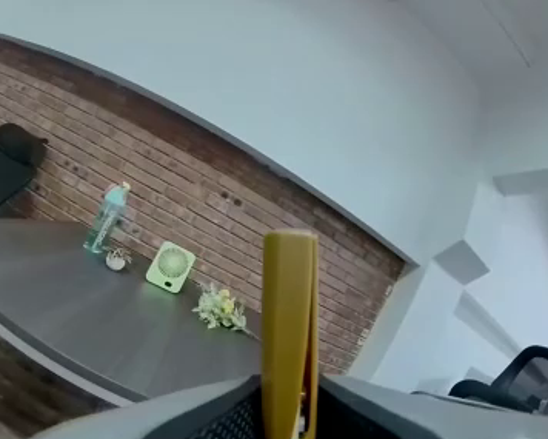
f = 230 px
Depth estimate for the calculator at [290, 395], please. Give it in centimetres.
7.3 centimetres
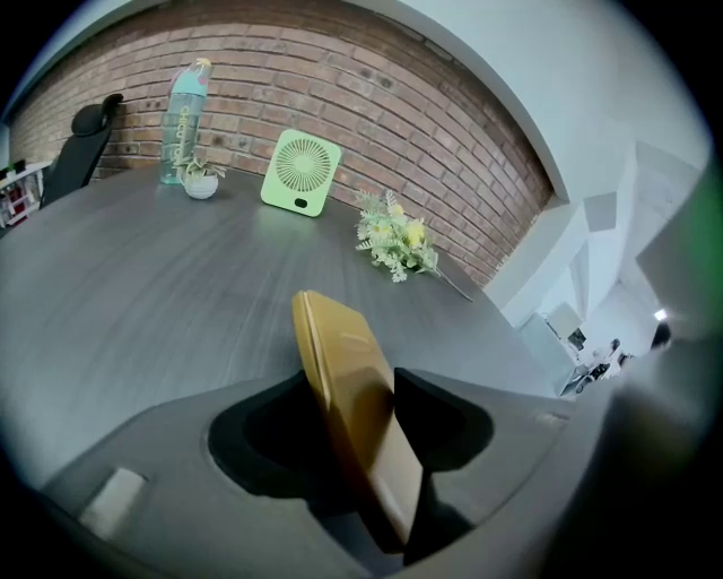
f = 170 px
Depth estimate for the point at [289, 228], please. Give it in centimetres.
26.5 centimetres
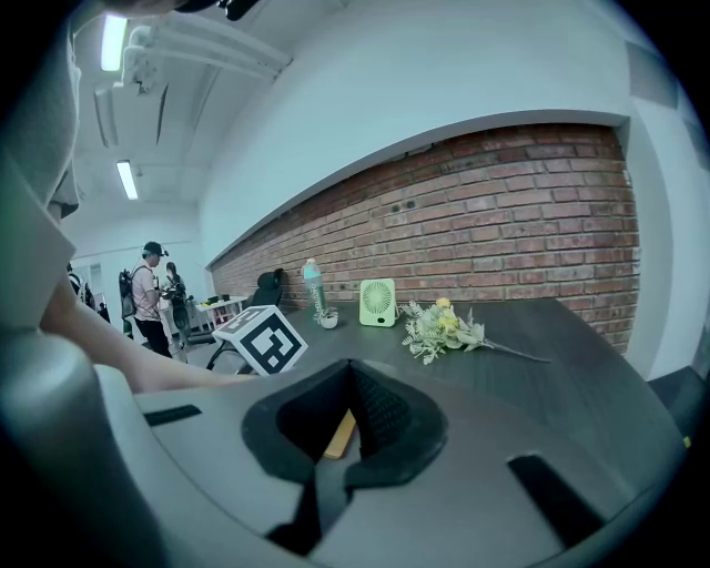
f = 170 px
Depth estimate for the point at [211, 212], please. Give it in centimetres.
215.2 centimetres
